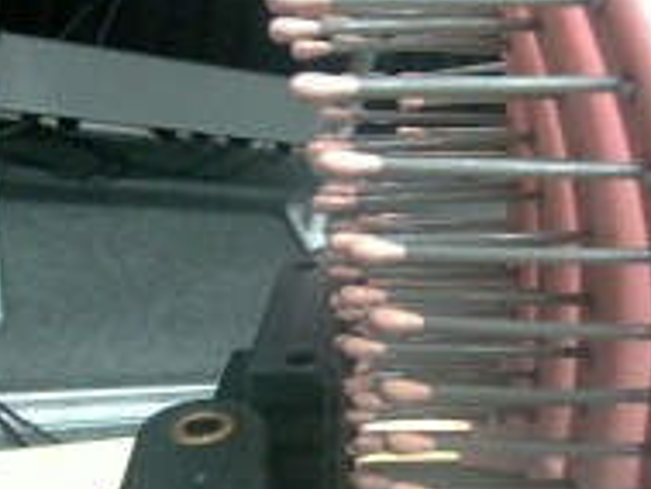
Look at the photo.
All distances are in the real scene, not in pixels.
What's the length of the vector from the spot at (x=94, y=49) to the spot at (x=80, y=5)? about 9.9 cm
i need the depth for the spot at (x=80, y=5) about 155.0 cm
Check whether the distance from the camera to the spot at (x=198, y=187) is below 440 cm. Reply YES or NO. YES
